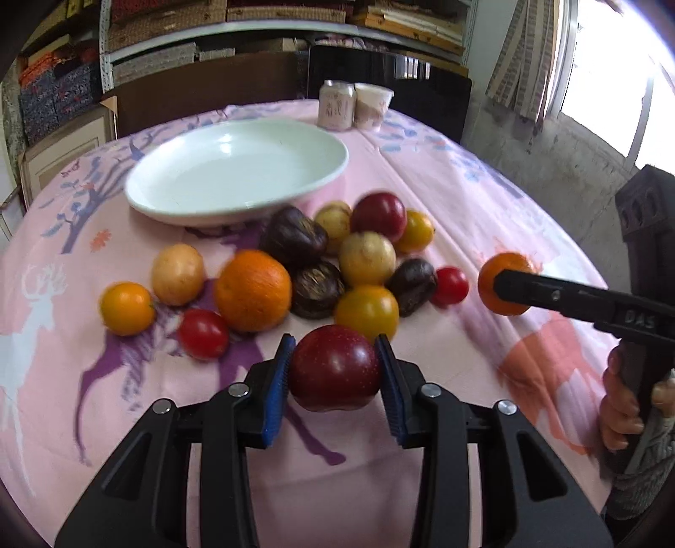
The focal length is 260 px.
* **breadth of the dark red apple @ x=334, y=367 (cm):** 3.6
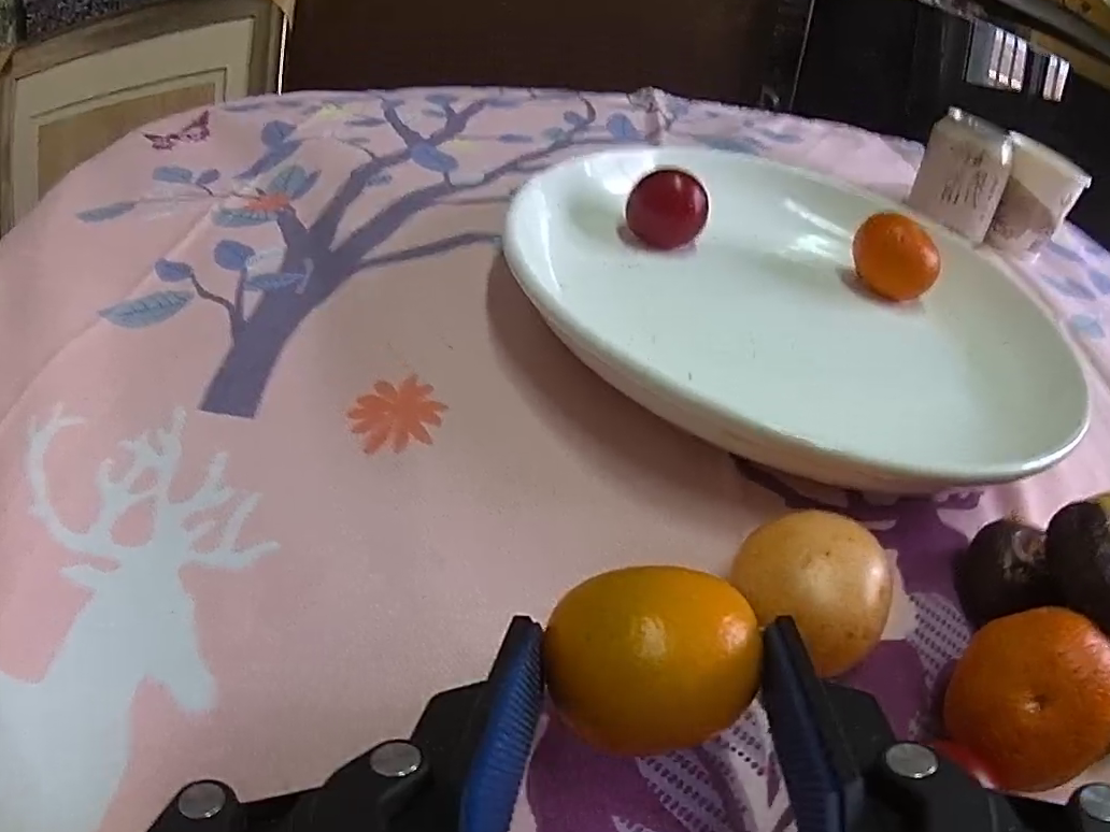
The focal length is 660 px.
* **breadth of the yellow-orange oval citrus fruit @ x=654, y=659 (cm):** 3.6
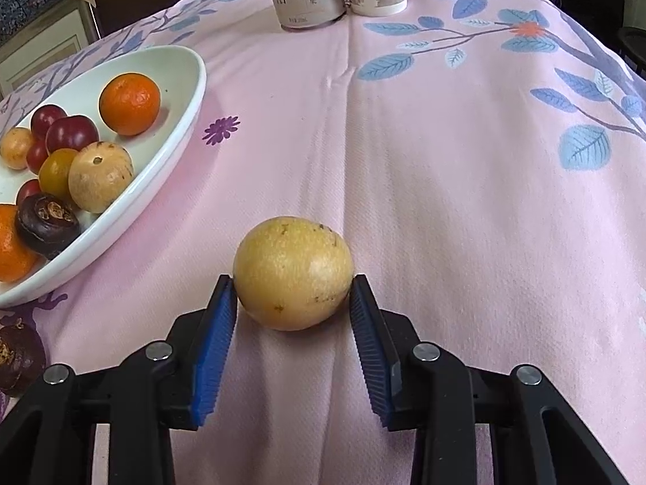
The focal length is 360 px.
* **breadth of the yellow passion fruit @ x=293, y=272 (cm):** 3.9
